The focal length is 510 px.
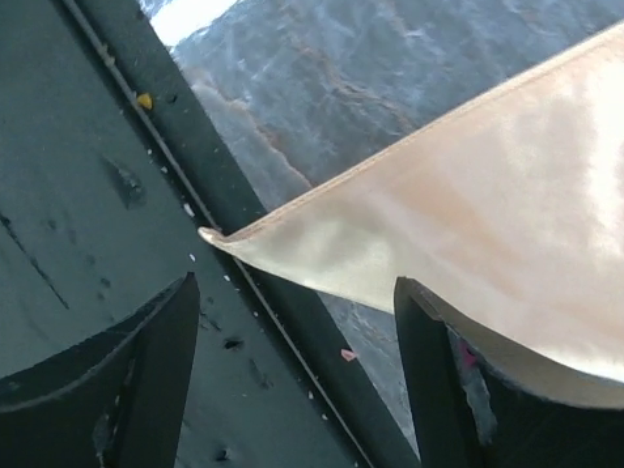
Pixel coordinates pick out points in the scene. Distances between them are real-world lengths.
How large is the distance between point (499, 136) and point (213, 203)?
10.8 cm

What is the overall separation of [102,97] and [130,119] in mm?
12

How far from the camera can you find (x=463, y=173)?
189 mm

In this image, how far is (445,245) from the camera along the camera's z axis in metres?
0.196

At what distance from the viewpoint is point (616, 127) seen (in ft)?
0.614

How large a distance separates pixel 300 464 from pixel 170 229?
0.370 feet

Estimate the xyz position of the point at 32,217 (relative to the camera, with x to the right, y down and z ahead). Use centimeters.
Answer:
(-10.2, -0.6, 18.4)

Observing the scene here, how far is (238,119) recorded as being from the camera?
181 mm

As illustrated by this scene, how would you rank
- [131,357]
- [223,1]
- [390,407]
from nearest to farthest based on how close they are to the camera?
[131,357]
[223,1]
[390,407]

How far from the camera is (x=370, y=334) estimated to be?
8.06 inches

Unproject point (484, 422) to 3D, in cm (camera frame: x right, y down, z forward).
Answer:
(2.7, 3.0, 8.1)

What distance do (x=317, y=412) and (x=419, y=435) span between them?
9.4 cm

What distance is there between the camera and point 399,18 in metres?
0.175

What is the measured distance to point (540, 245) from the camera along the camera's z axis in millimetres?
198

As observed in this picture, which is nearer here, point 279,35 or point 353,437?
point 279,35

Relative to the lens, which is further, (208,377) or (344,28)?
(208,377)

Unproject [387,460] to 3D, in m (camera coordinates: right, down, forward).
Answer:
(0.032, 0.097, 0.221)

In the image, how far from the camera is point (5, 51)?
17.1cm

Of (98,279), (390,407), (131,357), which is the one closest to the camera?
(131,357)

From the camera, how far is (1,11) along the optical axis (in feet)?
0.550

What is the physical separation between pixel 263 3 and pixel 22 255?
0.126 metres

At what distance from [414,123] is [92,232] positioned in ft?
0.409
